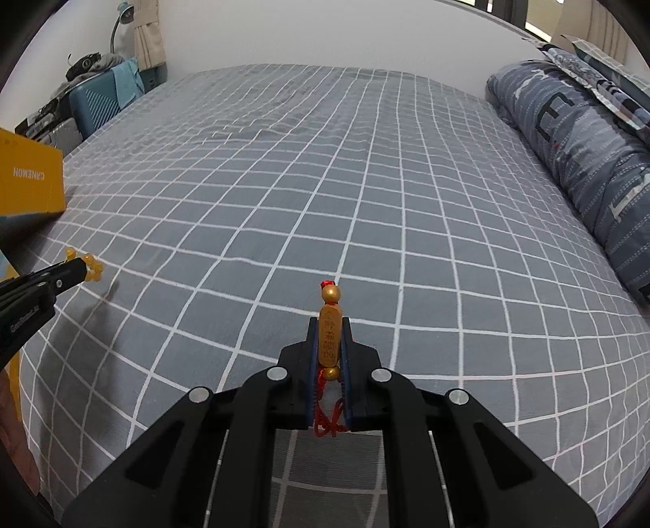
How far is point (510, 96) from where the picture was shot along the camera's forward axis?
510 millimetres

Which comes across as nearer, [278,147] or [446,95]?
[278,147]

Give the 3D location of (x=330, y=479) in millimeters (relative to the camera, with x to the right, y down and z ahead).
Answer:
(-1, 115, 98)

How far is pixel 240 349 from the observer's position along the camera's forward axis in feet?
0.48

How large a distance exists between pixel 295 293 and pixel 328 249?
0.172ft

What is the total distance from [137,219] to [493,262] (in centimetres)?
39.7

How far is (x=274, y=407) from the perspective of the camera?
6.1 cm

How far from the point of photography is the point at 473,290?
0.630ft

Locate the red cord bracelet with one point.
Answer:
(329,337)

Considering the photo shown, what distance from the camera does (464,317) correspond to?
17.2cm

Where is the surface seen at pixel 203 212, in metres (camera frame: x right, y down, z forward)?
(-0.137, -0.056, 0.238)

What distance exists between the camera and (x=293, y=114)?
472 millimetres

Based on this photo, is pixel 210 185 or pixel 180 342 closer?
pixel 180 342

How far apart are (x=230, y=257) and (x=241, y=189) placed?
0.11 m

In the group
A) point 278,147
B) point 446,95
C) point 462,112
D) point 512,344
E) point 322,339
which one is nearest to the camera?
point 322,339

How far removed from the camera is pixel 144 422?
0.10 m

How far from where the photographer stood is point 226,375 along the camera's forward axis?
0.13 m

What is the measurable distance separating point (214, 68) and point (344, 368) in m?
1.23
